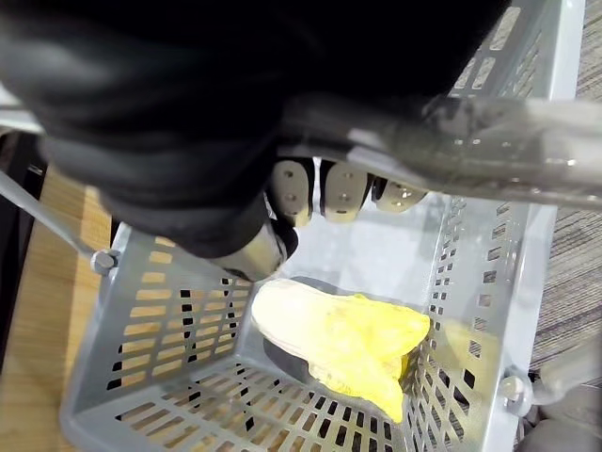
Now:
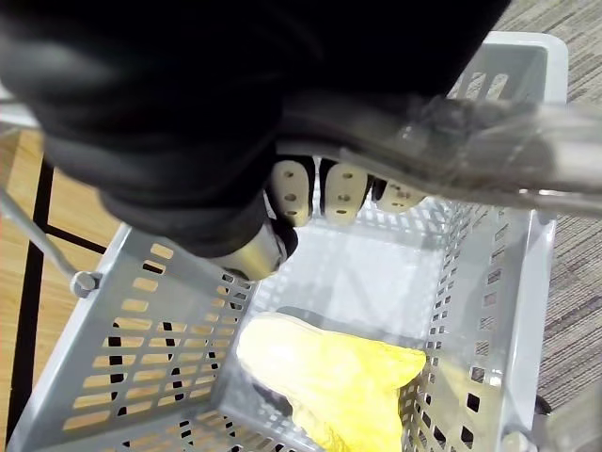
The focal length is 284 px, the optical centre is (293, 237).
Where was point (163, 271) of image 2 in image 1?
hidden
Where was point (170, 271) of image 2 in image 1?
hidden
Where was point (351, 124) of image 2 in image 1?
on the gripper
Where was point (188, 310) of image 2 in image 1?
hidden
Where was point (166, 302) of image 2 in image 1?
hidden
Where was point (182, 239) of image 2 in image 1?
on the gripper
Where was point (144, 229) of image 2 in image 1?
on the gripper
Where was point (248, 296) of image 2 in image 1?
hidden
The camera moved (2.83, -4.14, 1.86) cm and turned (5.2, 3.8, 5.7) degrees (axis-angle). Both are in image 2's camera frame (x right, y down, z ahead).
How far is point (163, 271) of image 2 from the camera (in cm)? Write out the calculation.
Match in image 1: hidden, so can't triangulate
Estimated depth ≈ 24.1 cm
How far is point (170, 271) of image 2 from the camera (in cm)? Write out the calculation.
Match in image 1: hidden, so can't triangulate
Estimated depth ≈ 24.7 cm
